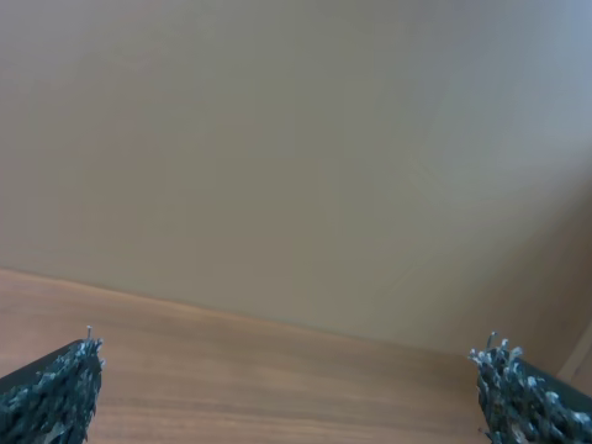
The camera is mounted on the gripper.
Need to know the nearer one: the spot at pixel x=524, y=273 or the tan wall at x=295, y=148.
the tan wall at x=295, y=148

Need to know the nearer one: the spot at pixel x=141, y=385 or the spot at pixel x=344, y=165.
the spot at pixel x=141, y=385

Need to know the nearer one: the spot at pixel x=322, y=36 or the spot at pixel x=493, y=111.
the spot at pixel x=322, y=36

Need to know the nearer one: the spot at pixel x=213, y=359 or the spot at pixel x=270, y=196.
the spot at pixel x=213, y=359

